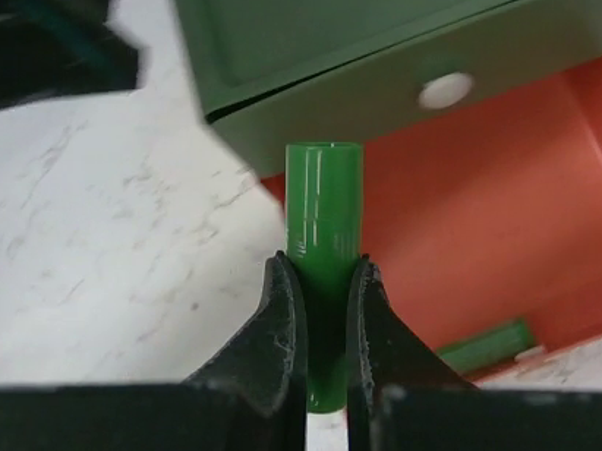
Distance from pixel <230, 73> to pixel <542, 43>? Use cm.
12.7 centimetres
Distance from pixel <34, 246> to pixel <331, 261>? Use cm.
40.9 centimetres
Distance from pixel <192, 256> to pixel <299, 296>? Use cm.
33.2 centimetres
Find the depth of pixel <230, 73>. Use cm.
21.6 centimetres
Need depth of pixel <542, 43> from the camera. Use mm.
225 millimetres
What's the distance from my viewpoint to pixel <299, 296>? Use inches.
4.7 inches
